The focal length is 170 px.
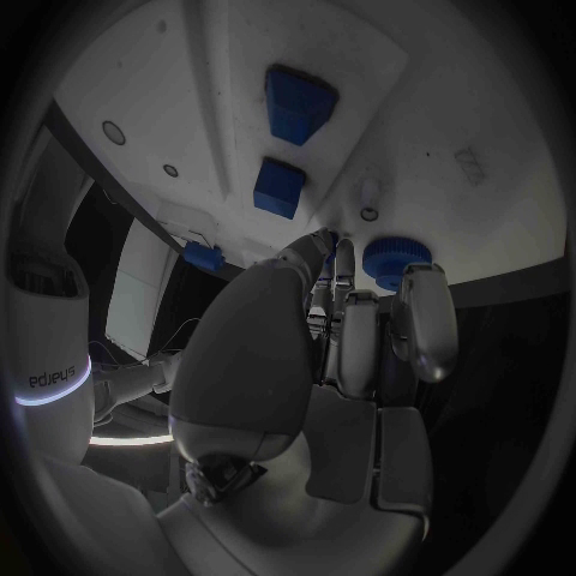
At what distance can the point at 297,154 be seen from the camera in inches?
2.47

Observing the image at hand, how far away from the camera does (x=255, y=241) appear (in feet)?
0.62

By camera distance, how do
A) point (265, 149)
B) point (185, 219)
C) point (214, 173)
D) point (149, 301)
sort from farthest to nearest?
point (149, 301), point (185, 219), point (214, 173), point (265, 149)

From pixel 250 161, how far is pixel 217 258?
209 millimetres

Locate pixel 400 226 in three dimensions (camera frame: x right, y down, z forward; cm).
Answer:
(7.2, -3.3, 9.0)

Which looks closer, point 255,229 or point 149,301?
point 255,229

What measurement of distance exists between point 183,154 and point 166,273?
195.6cm

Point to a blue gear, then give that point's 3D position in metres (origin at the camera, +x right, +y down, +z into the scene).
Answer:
(391, 261), at (0.075, -0.017, 0.107)

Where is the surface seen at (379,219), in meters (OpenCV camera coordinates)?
(0.058, -0.037, 0.093)

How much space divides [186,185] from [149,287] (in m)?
1.88

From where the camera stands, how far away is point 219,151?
76 mm

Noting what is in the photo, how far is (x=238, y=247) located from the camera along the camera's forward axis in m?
0.23

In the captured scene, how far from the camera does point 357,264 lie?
0.527ft

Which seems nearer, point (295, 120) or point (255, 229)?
point (295, 120)

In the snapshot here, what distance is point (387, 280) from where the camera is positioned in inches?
4.68

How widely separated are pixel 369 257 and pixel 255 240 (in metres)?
0.13

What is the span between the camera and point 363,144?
5.6cm

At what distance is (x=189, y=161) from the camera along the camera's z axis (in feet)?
0.25
